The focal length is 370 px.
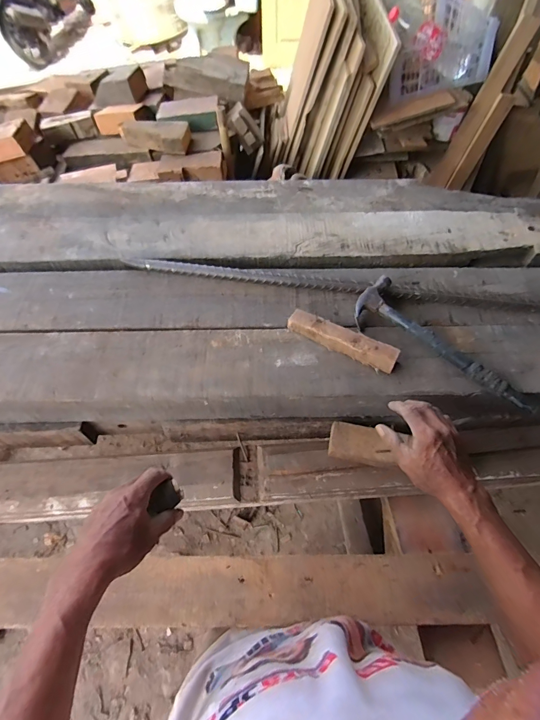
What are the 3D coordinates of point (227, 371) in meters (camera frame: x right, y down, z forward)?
(-0.074, 0.020, 0.640)

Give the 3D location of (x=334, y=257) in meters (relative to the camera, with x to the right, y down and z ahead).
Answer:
(0.137, -0.218, 0.784)

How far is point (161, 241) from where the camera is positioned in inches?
31.92

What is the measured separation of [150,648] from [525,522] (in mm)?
1370

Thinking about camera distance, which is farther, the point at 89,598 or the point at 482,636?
the point at 482,636

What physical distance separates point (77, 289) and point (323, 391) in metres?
0.535

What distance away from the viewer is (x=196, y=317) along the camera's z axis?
711 mm

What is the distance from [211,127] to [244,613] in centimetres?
135.8

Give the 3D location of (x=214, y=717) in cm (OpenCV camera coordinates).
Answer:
(-3.9, 25.1, 25.8)

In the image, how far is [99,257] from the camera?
0.789 metres

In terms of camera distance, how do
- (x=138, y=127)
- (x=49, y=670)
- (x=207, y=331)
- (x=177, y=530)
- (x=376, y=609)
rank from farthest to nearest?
1. (x=177, y=530)
2. (x=138, y=127)
3. (x=207, y=331)
4. (x=376, y=609)
5. (x=49, y=670)

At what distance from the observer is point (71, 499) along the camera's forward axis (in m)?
0.639

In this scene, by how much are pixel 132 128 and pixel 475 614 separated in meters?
1.526

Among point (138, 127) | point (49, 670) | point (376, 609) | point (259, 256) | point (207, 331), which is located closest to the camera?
point (49, 670)

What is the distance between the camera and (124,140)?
4.137 ft

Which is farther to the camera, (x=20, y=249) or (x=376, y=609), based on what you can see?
(x=20, y=249)

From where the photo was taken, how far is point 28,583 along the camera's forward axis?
1.898ft

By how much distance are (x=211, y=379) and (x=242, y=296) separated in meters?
0.203

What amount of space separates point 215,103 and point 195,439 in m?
1.210

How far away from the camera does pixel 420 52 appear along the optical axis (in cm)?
114.7

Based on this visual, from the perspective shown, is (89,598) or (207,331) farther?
(207,331)

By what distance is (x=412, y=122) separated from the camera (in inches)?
48.81

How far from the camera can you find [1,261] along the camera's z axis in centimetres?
79.3
